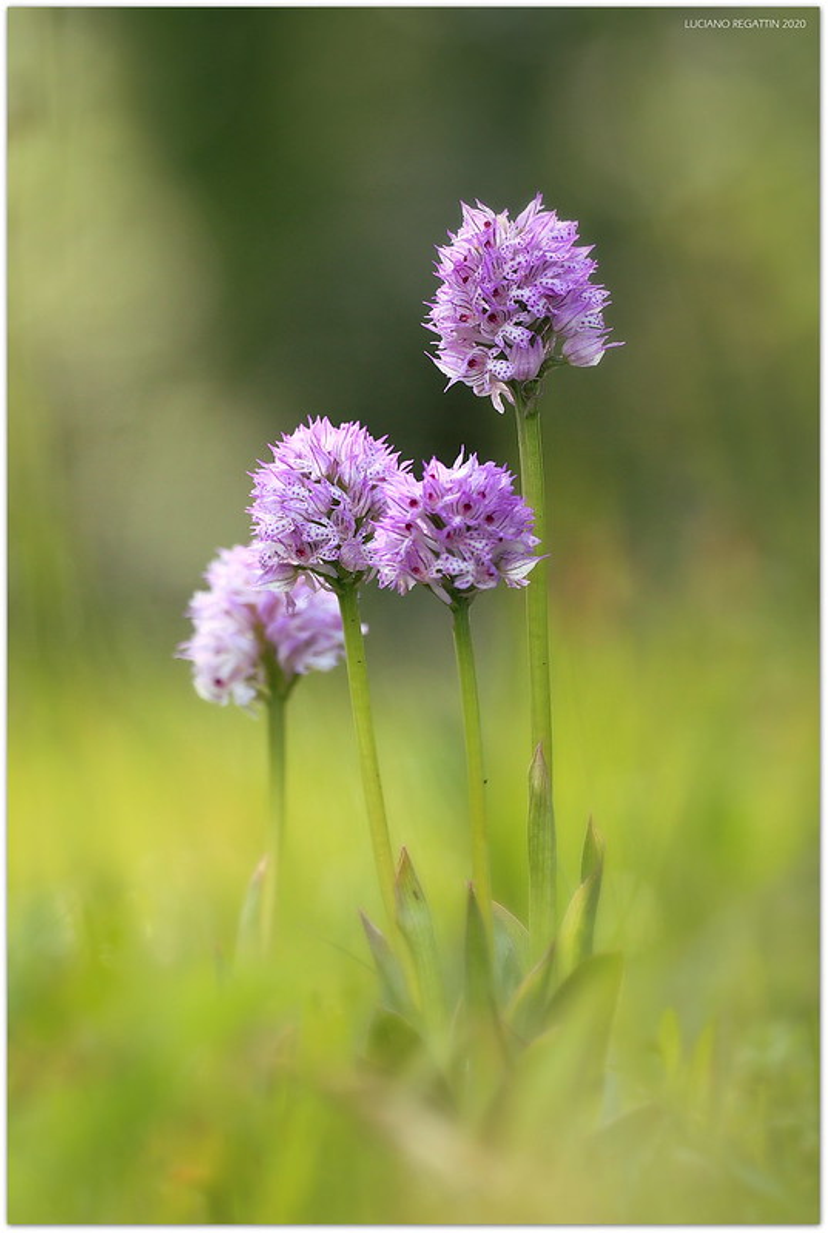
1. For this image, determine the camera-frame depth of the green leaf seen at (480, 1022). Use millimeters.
Around 359 mm
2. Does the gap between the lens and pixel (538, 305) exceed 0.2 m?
Yes
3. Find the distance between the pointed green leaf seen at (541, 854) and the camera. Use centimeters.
Around 38.1 cm
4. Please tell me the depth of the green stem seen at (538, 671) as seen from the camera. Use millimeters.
Around 383 mm
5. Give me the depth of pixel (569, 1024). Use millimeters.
Around 359 mm
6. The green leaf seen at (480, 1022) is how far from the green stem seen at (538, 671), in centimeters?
Around 7.0 cm
